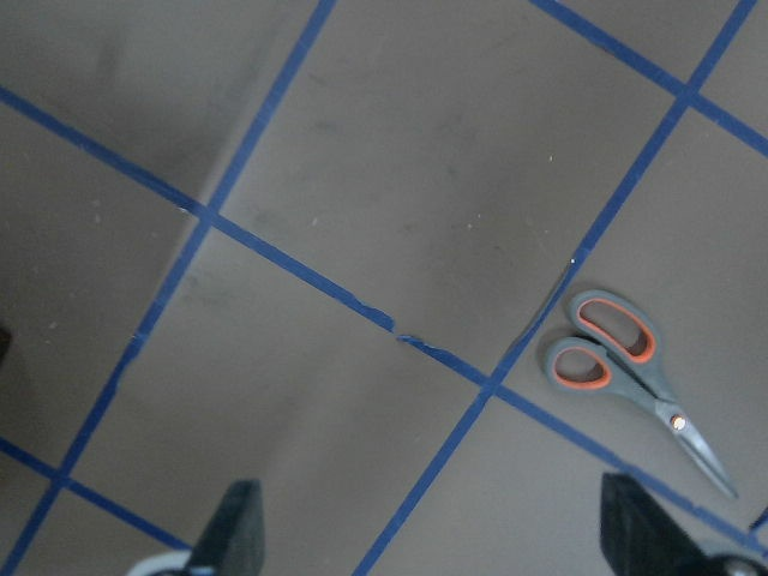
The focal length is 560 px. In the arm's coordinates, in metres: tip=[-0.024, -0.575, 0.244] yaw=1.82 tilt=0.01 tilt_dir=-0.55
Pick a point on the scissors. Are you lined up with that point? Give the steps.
Scissors: pixel (622, 369)
Where the gripper would land: (409, 331)
Gap right in the image ≈ 0.153 m
Gap up in the image ≈ -0.030 m
Image right, in the arm's axes = (cos(yaw), sin(yaw)) = (cos(1.82), sin(1.82)) = (-0.247, 0.969)
Image up, in the arm's axes = (-sin(yaw), cos(yaw)) = (-0.969, -0.247)
Move = gap right × image right + gap up × image up = 0.153 × (-0.247, 0.969) + (-0.030) × (-0.969, -0.247) = (-0.009, 0.156) m
New position = tip + move = (-0.024, -0.575) + (-0.009, 0.156) = (-0.033, -0.419) m
Distance to move = √((-0.009)² + 0.156²) = 0.156 m
Lined up (within 0.02 m)? 0.156 ≥ 0.02, so no
